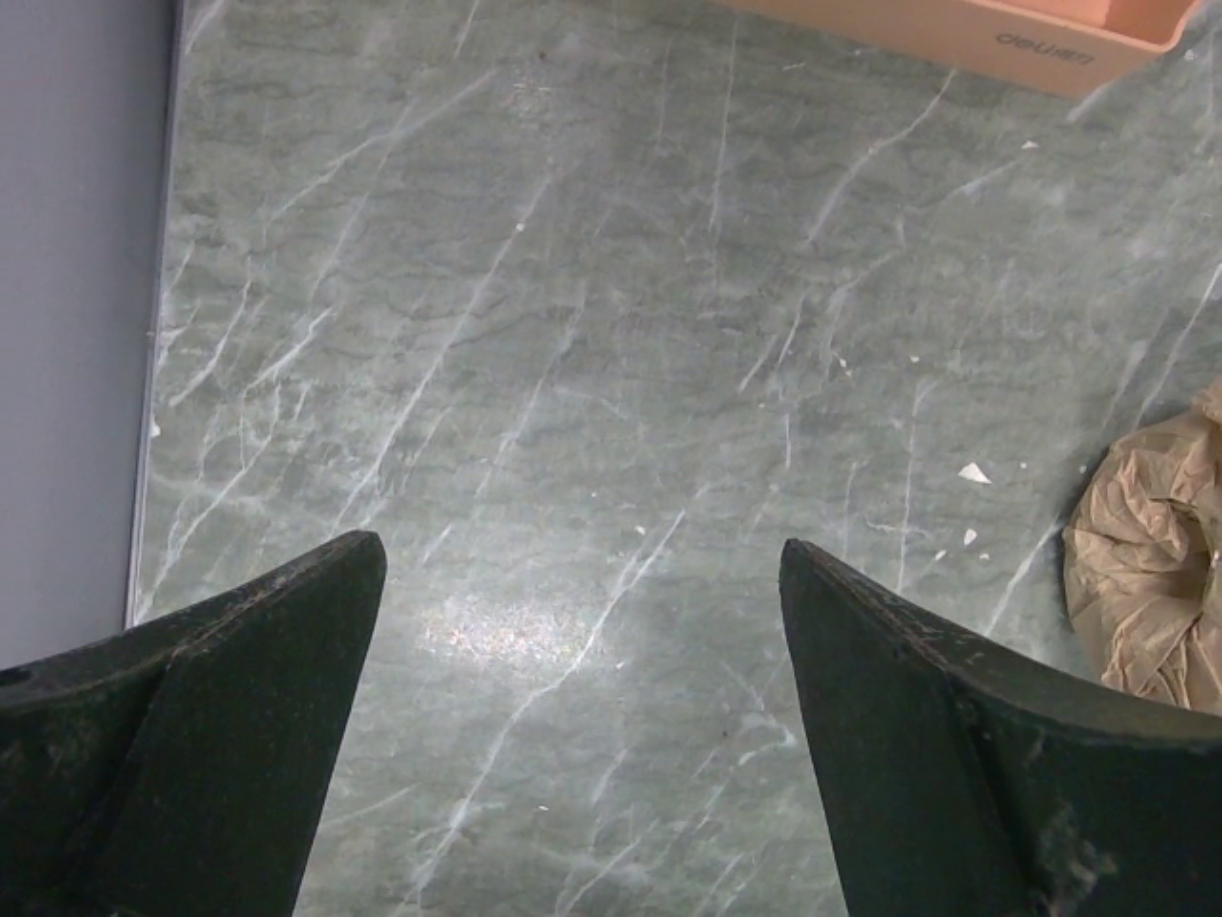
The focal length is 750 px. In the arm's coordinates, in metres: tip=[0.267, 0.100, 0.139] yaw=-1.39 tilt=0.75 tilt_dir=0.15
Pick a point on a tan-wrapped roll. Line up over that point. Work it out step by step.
Tan-wrapped roll: pixel (1142, 535)
Going straight down, the gripper lands at: (608, 470)
Gap right in the image ≈ 0.176 m
Gap up in the image ≈ -0.018 m
Image right, in the arm's axes = (cos(yaw), sin(yaw)) = (cos(-1.39), sin(-1.39)) = (0.180, -0.984)
Image up, in the arm's axes = (-sin(yaw), cos(yaw)) = (0.984, 0.180)
Move = gap right * image right + gap up * image up = 0.176 * (0.180, -0.984) + (-0.018) * (0.984, 0.180) = (0.014, -0.176) m
Target = tip + move = (0.267, 0.100) + (0.014, -0.176) = (0.281, -0.076) m
Length of the move = sqrt(0.014^2 + (-0.176)^2) = 0.177 m
Already lined up (within 0.02 m)? 0.177 >= 0.02, so no
